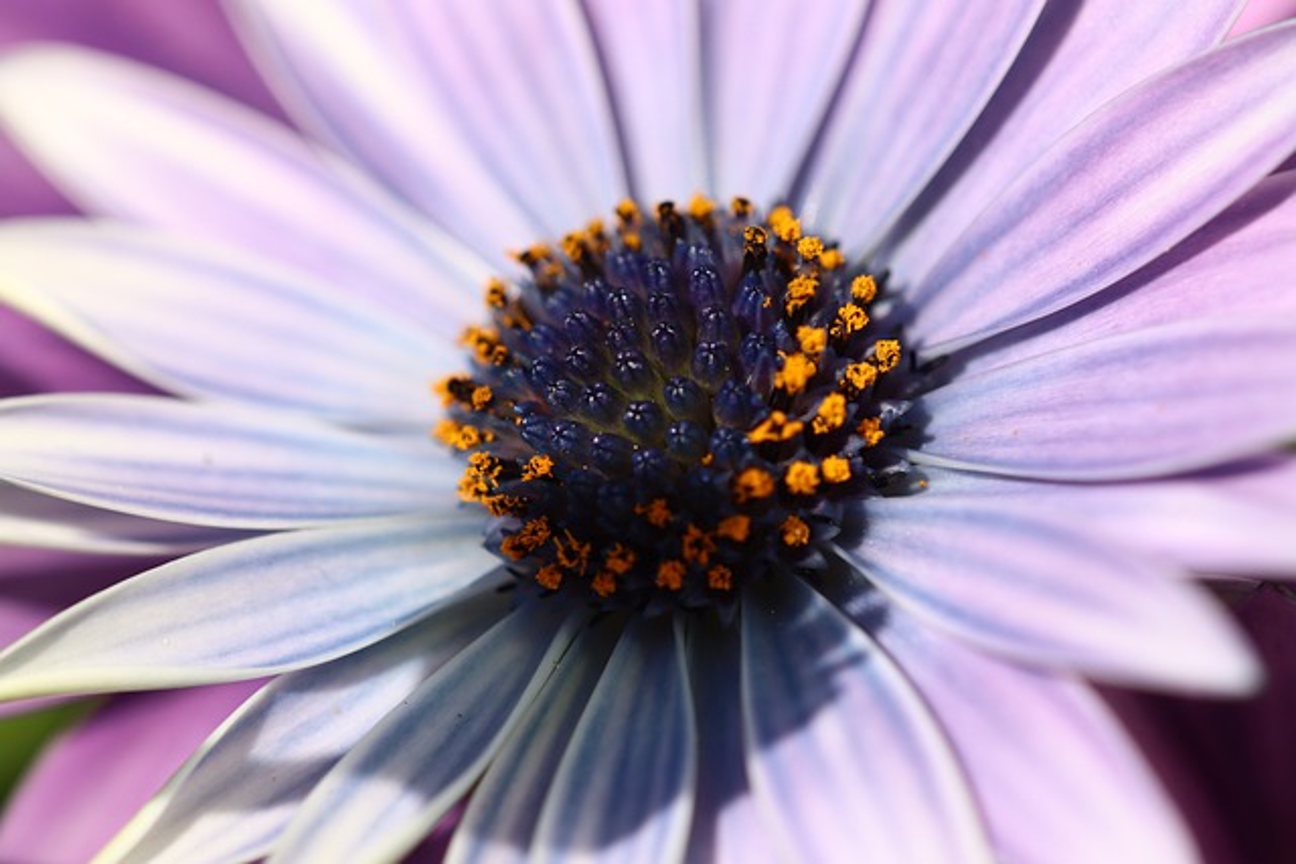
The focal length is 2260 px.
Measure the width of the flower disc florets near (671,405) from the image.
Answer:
Around 1.3 cm
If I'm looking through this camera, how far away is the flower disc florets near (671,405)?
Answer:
Around 7.4 cm
